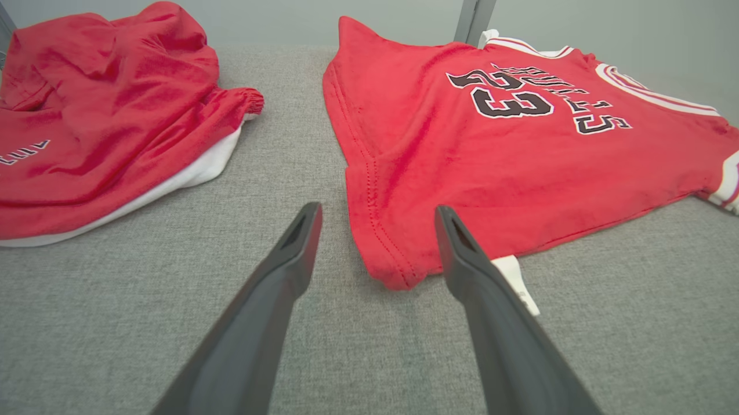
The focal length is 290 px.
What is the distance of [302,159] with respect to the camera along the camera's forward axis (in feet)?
0.622

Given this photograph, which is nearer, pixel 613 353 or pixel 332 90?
pixel 613 353

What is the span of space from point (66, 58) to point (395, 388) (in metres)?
0.318

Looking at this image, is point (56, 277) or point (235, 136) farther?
point (235, 136)

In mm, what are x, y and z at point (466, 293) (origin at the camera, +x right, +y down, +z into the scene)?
(27, 24, 78)

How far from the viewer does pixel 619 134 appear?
234 mm

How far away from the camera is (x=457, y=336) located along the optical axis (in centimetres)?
13.2

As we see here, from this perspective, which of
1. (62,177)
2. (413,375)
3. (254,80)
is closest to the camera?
(413,375)

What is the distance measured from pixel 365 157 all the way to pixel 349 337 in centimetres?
11.2

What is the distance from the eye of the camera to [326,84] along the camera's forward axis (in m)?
0.251

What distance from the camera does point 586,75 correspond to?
0.337 metres

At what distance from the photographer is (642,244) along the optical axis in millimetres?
168

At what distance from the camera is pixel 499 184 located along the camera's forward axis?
7.04 inches

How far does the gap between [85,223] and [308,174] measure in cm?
11.8

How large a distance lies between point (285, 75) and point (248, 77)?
0.034 m

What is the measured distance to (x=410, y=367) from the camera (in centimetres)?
12.4

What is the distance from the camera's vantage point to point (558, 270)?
0.154 meters

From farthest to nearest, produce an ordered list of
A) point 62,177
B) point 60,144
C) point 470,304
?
point 60,144, point 62,177, point 470,304

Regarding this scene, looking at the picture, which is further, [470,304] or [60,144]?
[60,144]

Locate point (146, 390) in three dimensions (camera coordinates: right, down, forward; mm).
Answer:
(-88, 73, 109)

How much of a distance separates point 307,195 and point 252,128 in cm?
7.9

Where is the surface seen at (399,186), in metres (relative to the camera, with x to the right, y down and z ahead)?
(0.018, -0.013, 0.172)

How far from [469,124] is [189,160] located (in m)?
0.200
